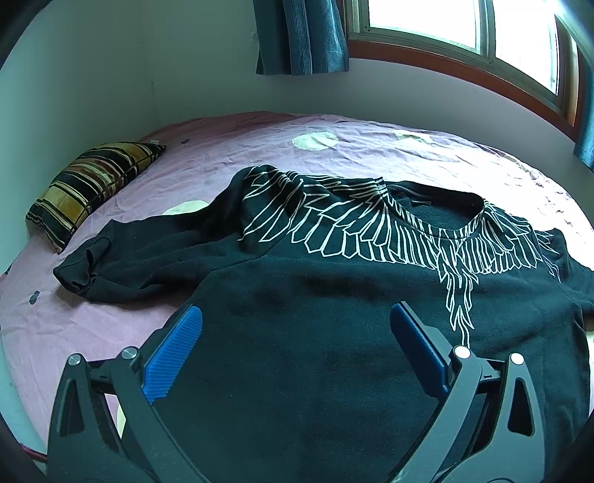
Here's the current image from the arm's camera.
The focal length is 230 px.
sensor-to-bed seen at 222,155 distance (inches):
19
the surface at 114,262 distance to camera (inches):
10
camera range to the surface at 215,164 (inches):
19
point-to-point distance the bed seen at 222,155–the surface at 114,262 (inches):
14
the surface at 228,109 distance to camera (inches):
31
